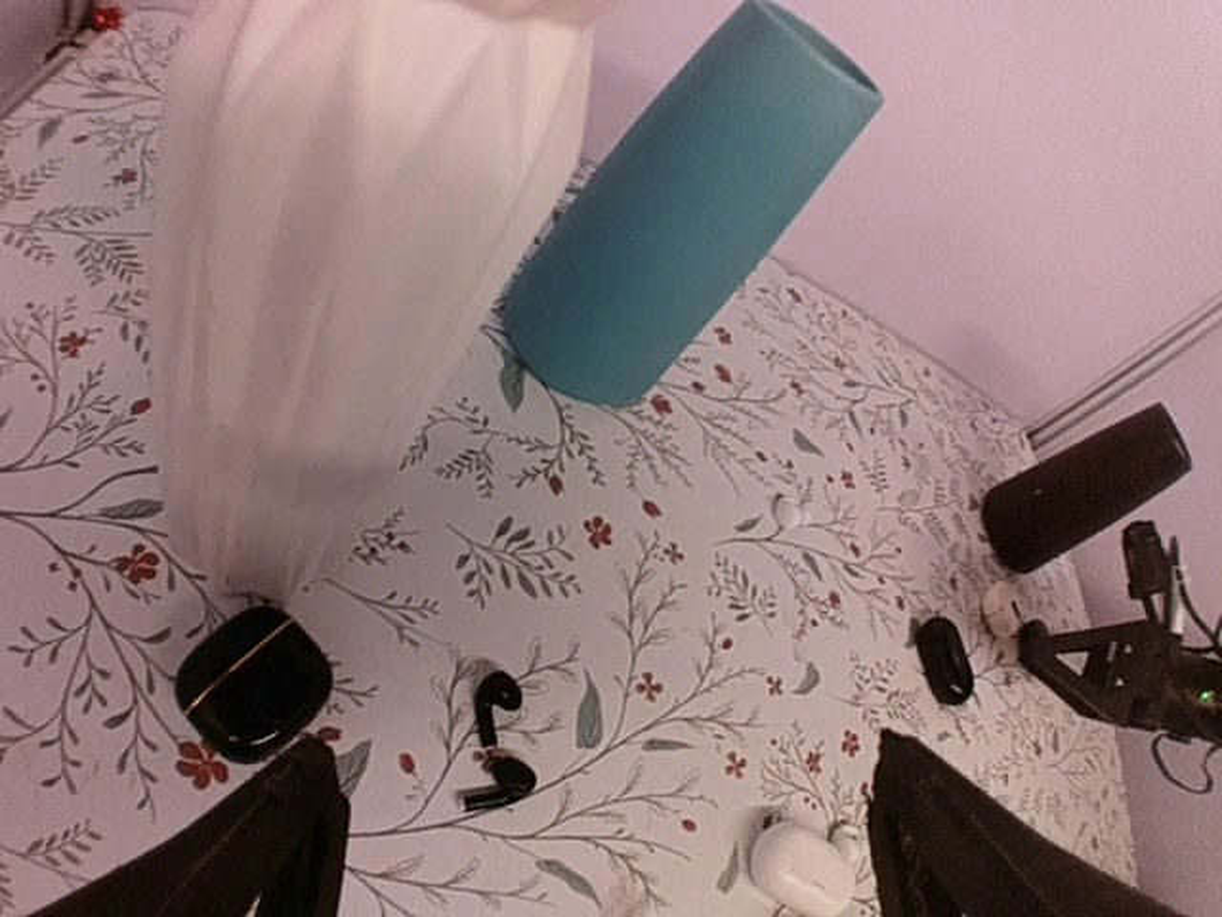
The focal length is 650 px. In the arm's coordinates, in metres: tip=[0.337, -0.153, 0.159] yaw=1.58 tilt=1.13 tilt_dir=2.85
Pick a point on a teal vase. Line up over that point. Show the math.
Teal vase: pixel (684, 209)
Going straight down, the gripper lands at: (380, 801)
Error right in the picture ≈ 0.054 m
Error up in the picture ≈ 0.217 m
Picture right, in the arm's axes = (cos(yaw), sin(yaw)) = (cos(1.58), sin(1.58)) = (-0.009, 1.000)
Picture up, in the arm's axes = (-sin(yaw), cos(yaw)) = (-1.000, -0.009)
Move = error right × picture right + error up × picture up = 0.054 × (-0.009, 1.000) + 0.217 × (-1.000, -0.009) = (-0.217, 0.052) m
Goal = tip + move = (0.337, -0.153) + (-0.217, 0.052) = (0.120, -0.101) m
Length of the move = √((-0.217)² + 0.052²) = 0.223 m
Lined up before the move (within 0.02 m)? 0.223 ≥ 0.02, so no
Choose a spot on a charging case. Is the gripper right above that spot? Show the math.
Charging case: pixel (799, 870)
Going straight down, the gripper lands at: (380, 801)
Error right in the picture ≈ 0.185 m
Error up in the picture ≈ -0.030 m
Picture right, in the arm's axes = (cos(yaw), sin(yaw)) = (cos(1.58), sin(1.58)) = (-0.009, 1.000)
Picture up, in the arm's axes = (-sin(yaw), cos(yaw)) = (-1.000, -0.009)
Move = error right × picture right + error up × picture up = 0.185 × (-0.009, 1.000) + (-0.030) × (-1.000, -0.009) = (0.028, 0.185) m
Goal = tip + move = (0.337, -0.153) + (0.028, 0.185) = (0.365, 0.032) m
Length of the move = √(0.028² + 0.185²) = 0.187 m
Lined up (within 0.02 m)? 0.187 ≥ 0.02, so no
